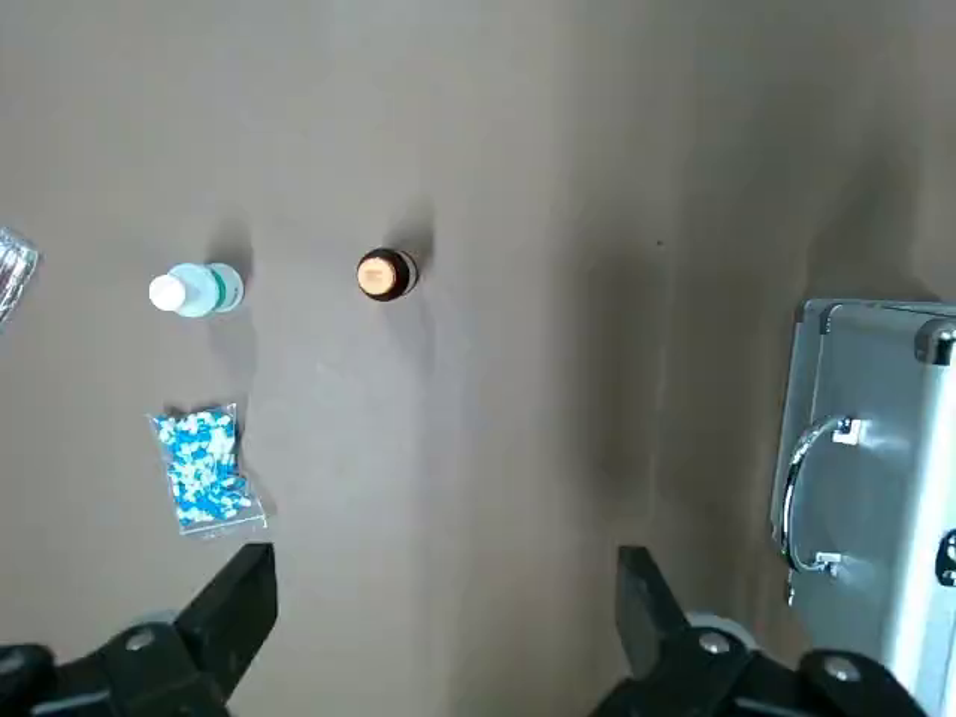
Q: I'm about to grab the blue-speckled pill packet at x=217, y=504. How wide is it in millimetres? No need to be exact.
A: ~76 millimeters.
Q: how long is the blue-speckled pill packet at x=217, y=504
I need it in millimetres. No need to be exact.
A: ~133 millimeters.
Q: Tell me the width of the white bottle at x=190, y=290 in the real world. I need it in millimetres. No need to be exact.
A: ~45 millimeters.
